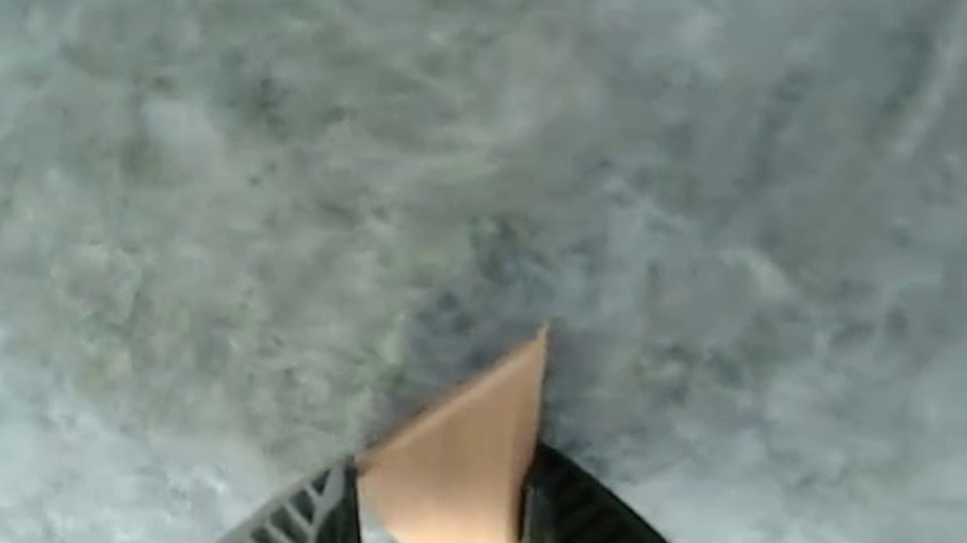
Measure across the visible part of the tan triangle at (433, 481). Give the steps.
Actual size ≈ 2.2 cm
Endpoints: (359, 473), (521, 492)
Size in the image = sqrt((521 - 359)^2 + (492 - 473)^2) = 163 px
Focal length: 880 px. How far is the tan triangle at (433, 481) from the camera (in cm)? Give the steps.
Depth = focal length * actual size / size in the image = 880 * 2.2 / 163 = 11.9 cm
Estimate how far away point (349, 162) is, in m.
0.107
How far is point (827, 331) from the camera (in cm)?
10.9
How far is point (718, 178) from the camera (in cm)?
10.3
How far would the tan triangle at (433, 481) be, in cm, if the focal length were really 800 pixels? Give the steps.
Depth = focal length * actual size / size in the image = 800 * 2.2 / 163 = 10.8 cm
